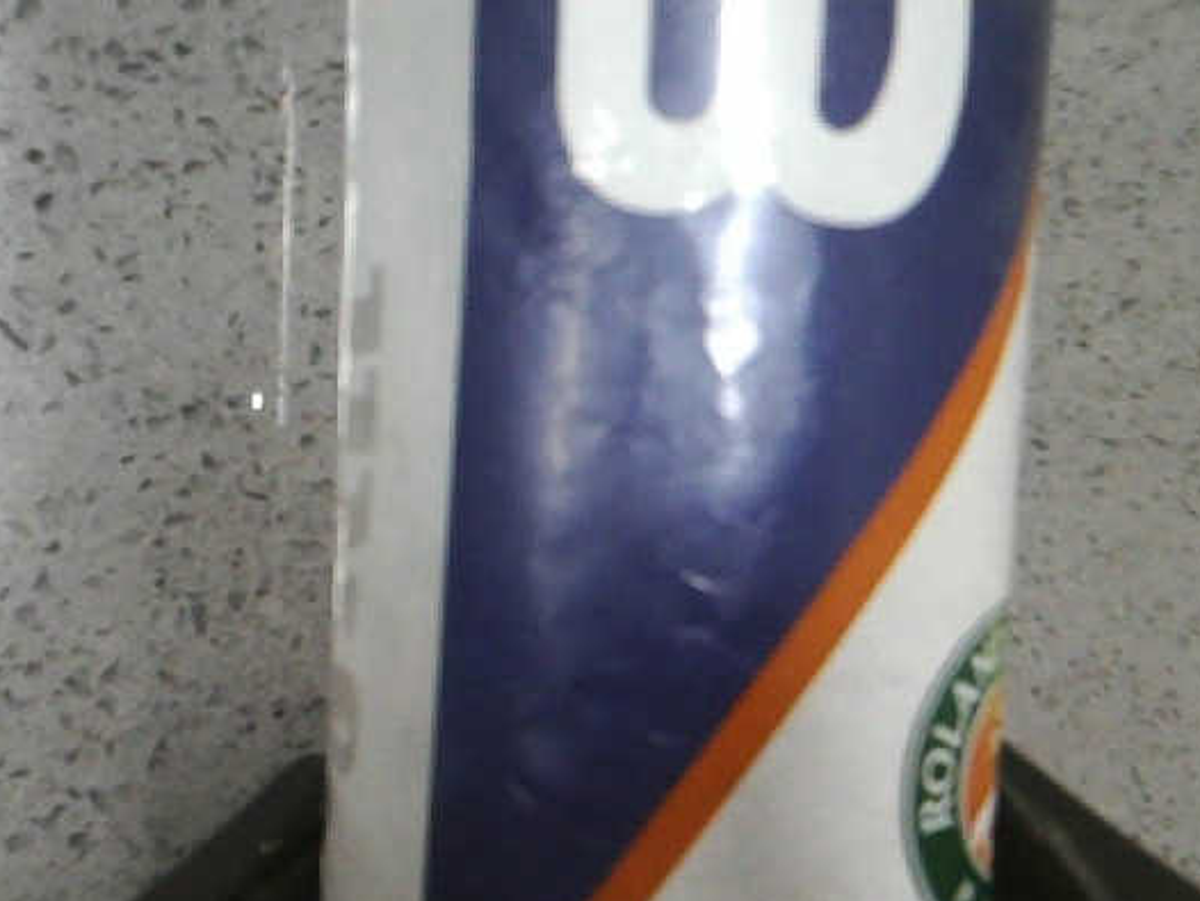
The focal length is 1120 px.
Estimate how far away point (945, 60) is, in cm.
6.5
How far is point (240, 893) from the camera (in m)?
0.074
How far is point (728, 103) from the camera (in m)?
0.062
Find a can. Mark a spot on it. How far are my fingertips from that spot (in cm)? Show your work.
Where the fingertips would meet: at (651, 829), depth ≈ 11.7 cm
Can: at (687, 268), depth ≈ 6.3 cm
Forward = object depth - fingertip depth = 6.3 - 11.7 = -5.4 cm
Right of the fingertips ≈ 0.1 cm
Down from the fingertips ≈ -4.6 cm
Distance = √(forward² + right² + down²) = √((-5.4)² + 0.1² + (-4.6)²) = 7.1 cm
